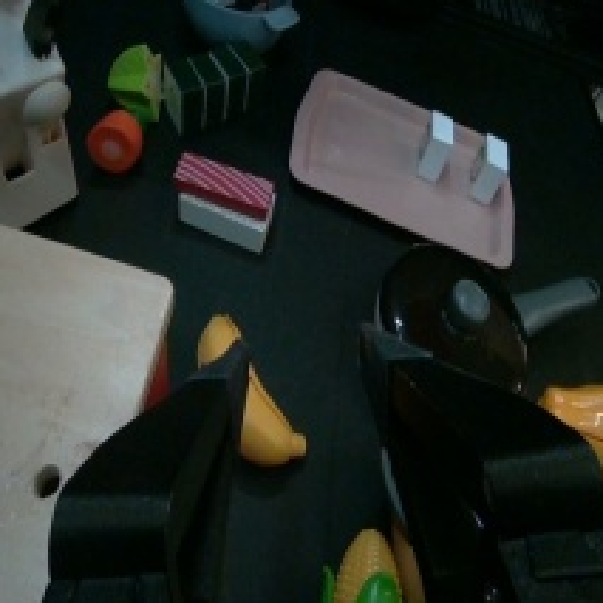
### pink tray visible? Yes or no?
yes

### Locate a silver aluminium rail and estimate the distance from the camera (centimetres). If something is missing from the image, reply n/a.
n/a

### What's the depth to point [343, 533] (centimetres)?
28.9

### Camera distance of the wooden cutting board (centimetres)? If something is missing from the image, reply n/a.
19.3

